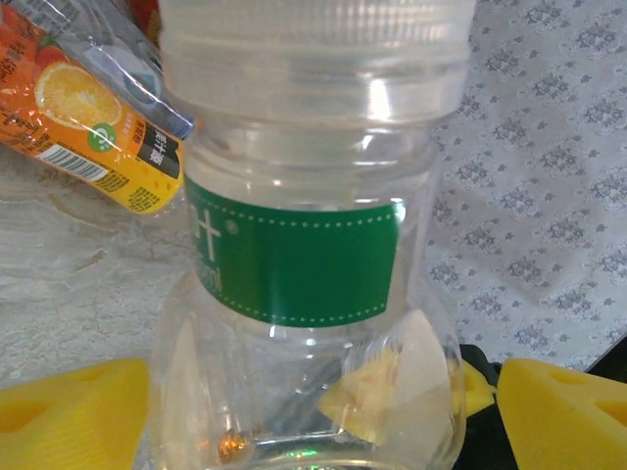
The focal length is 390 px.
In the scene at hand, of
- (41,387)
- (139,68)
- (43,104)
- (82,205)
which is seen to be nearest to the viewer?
(41,387)

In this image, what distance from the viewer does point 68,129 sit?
20.2 cm

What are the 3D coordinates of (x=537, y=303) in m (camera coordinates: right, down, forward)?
(0.364, 0.112, 0.634)

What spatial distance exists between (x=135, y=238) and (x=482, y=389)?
0.261m

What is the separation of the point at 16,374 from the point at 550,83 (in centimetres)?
73.9

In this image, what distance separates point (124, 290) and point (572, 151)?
0.653 meters

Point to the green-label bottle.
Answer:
(294,264)

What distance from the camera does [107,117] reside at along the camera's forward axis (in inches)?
8.57

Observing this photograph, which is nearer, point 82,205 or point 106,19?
point 82,205

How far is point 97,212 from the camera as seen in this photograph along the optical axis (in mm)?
271

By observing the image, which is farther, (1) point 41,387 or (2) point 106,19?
(2) point 106,19

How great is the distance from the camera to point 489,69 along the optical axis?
63.9cm

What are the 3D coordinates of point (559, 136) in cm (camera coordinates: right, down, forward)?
(38.4, -15.7, 60.5)

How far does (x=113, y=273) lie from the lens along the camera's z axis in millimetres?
277

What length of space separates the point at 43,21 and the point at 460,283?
0.653m

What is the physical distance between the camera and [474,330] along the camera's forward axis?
0.677 metres

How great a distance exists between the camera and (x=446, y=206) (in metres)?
0.683

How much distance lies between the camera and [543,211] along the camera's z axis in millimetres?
622
